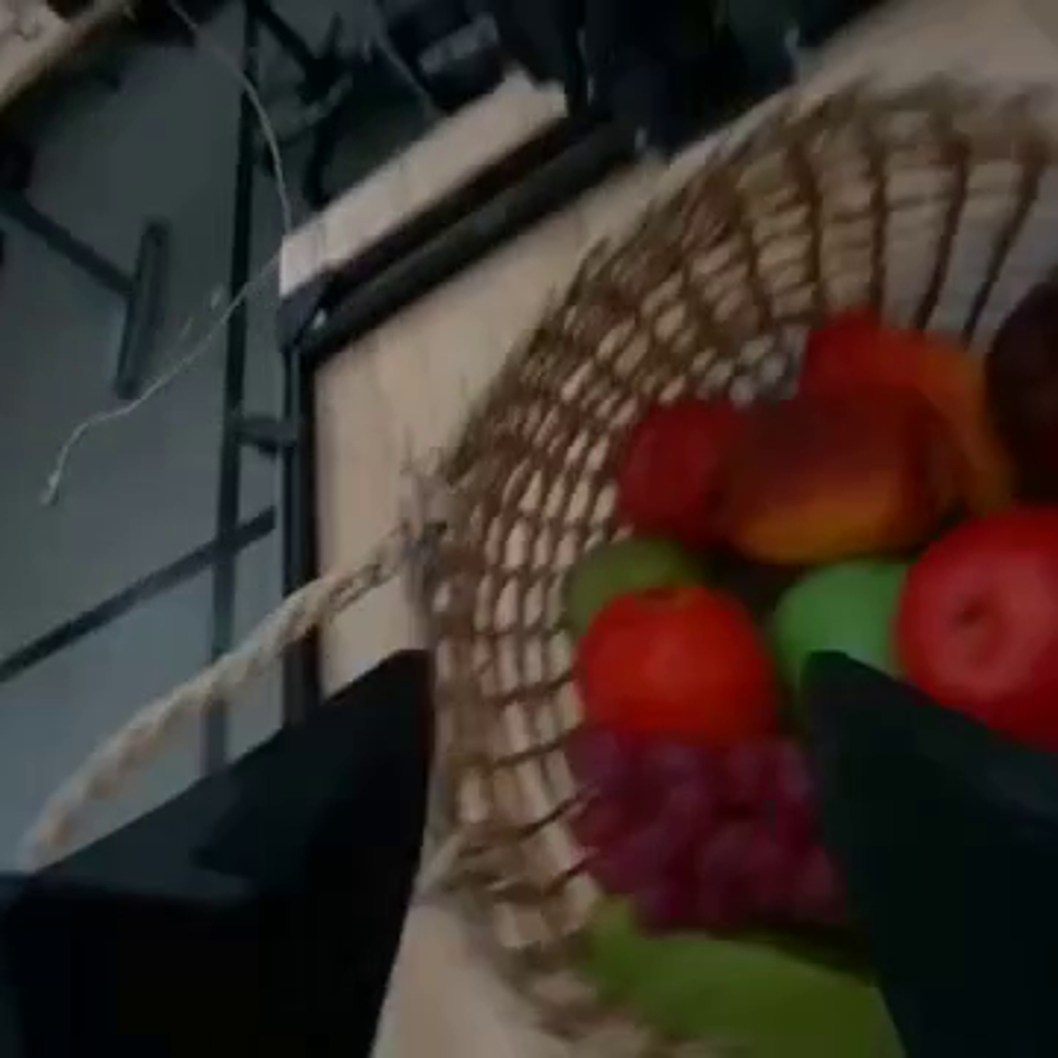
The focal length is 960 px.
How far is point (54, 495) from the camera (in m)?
3.14
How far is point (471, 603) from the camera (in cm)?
30.7
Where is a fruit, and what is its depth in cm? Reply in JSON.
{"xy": [1041, 642], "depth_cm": 26.7}
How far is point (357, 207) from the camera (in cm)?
85.5
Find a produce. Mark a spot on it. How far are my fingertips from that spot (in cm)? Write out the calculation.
Where the fingertips would meet: at (636, 704), depth ≈ 11.0 cm
Produce: at (674, 674), depth ≈ 32.1 cm
Ahead = object depth − fingertip depth = 32.1 − 11.0 = 21.1 cm
Right of the fingertips ≈ 3.2 cm
Down from the fingertips ≈ 2.7 cm
Total distance = √(ahead² + right² + down²) = √(21.1² + 3.2² + 2.7²) = 21.5 cm
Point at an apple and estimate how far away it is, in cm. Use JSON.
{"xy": [830, 618], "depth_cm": 33.2}
